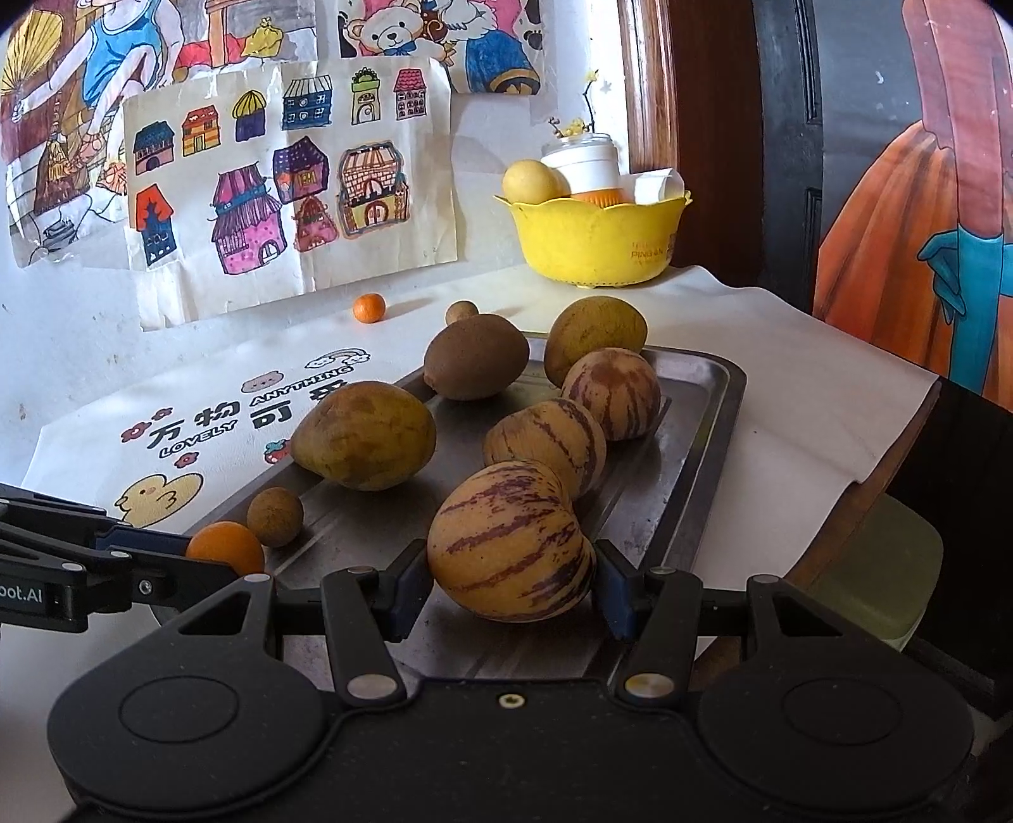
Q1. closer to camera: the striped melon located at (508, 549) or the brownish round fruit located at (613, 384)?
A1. The striped melon located at (508, 549) and the brownish round fruit located at (613, 384) differ in depth, and the closer of them is the striped melon.

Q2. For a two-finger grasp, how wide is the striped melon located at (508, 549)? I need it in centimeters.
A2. In reality, the striped melon located at (508, 549) is 4.2cm wide.

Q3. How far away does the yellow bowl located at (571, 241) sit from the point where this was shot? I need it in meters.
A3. In camera coordinates, the yellow bowl located at (571, 241) has a depth of 0.427m.

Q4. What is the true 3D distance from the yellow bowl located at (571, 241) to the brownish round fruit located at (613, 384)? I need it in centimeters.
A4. As the crow flies, the yellow bowl located at (571, 241) to the brownish round fruit located at (613, 384) is 26.6cm.

